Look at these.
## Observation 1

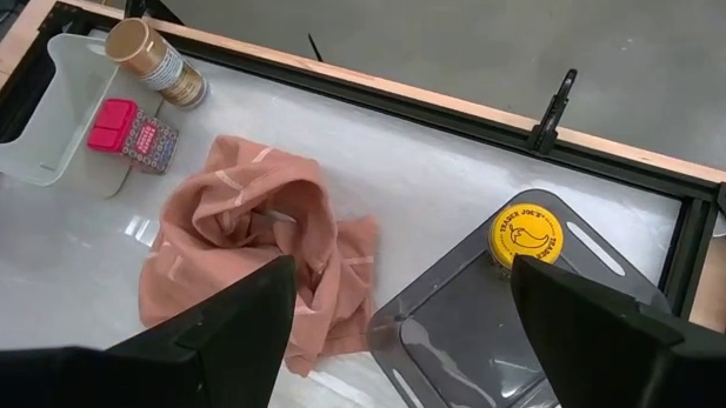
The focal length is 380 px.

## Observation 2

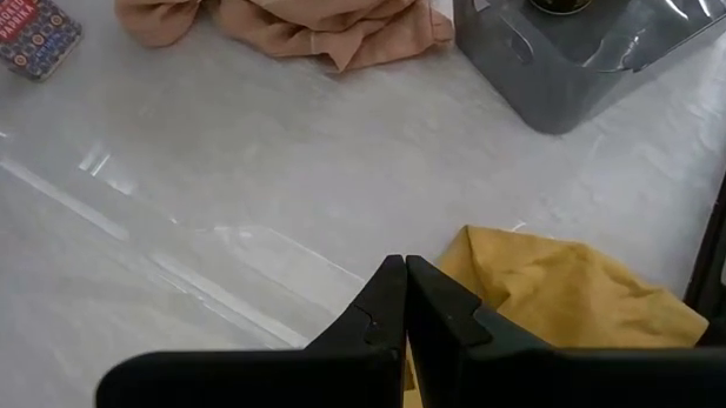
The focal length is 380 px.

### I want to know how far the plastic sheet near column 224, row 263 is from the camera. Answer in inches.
Roughly 10.5 in

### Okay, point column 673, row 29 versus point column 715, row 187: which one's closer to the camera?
Point column 715, row 187

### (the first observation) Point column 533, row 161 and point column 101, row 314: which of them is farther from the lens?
Point column 101, row 314

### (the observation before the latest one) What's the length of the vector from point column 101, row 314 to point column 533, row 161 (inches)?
Roughly 21.2 in

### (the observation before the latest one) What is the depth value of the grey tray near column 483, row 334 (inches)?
Roughly 14.2 in

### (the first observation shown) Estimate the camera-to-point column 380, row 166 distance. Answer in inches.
Roughly 17.3 in

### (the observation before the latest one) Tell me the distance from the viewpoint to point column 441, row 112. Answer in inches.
Roughly 16.8 in

